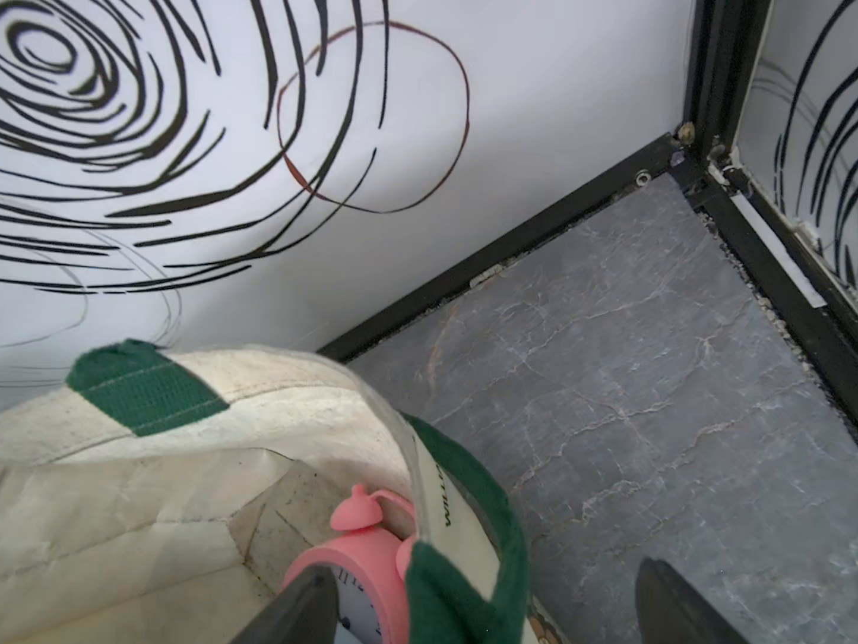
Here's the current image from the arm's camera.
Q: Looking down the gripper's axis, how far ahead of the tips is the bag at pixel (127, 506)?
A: Roughly 4.5 in
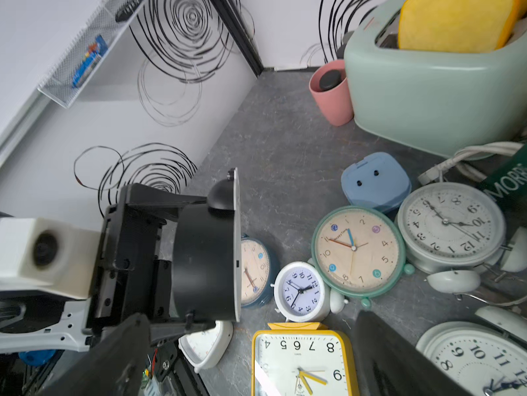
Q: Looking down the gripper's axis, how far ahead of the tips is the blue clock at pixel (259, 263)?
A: Roughly 10.4 in
